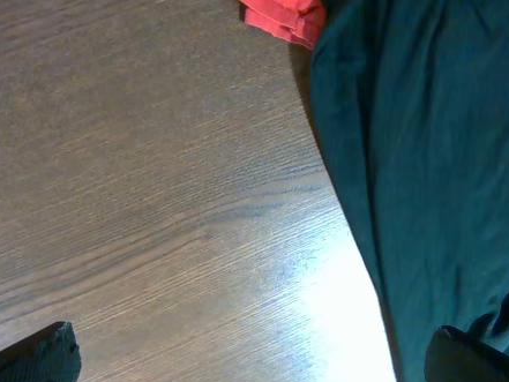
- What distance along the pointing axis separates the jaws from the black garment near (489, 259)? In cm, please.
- 21.7 cm.
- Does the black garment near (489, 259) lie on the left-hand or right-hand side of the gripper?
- Right.
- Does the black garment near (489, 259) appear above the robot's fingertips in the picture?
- Yes.
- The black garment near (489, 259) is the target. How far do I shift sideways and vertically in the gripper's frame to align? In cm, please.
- Right 21.5 cm; down 11.2 cm.
